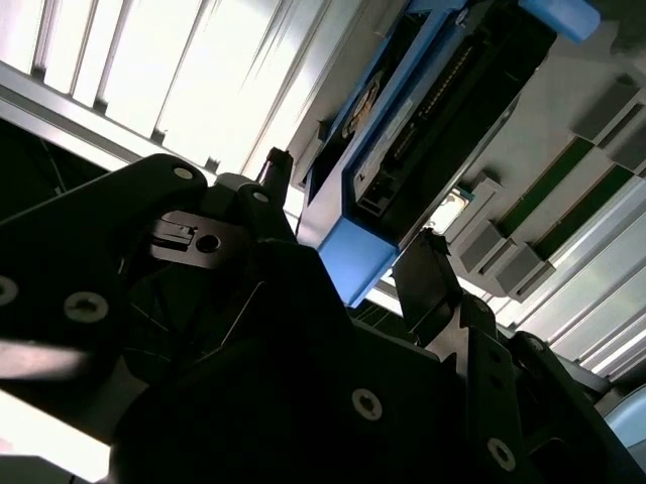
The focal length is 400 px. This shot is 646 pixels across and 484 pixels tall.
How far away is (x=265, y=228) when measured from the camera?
0.100 m

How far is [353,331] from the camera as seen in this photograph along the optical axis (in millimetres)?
77

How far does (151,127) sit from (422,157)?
0.214 m

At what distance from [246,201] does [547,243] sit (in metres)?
0.254

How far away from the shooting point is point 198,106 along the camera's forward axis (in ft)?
0.843

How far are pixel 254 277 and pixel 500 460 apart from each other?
2.33 inches

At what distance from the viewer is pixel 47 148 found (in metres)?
1.105

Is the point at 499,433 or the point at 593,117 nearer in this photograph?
the point at 499,433

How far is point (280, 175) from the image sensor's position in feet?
0.439

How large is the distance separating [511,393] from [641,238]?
0.967 ft

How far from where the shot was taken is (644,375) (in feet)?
1.183

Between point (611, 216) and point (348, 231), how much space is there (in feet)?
0.867

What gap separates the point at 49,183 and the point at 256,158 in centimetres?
115.9

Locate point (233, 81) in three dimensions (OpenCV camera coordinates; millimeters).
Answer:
(-55, -99, 249)

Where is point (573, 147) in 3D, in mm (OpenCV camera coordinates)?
(162, -59, 254)

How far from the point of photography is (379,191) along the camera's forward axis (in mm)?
117

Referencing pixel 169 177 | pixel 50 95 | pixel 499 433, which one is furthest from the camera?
pixel 50 95

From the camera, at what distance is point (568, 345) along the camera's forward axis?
0.350 meters

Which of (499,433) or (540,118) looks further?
(540,118)

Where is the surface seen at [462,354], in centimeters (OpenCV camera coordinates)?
(3.3, 2.7, 9.3)

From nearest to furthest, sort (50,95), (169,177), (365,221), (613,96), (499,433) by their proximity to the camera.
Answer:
(499,433), (169,177), (365,221), (613,96), (50,95)

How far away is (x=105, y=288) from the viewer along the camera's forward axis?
6.4 centimetres

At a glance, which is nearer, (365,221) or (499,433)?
(499,433)
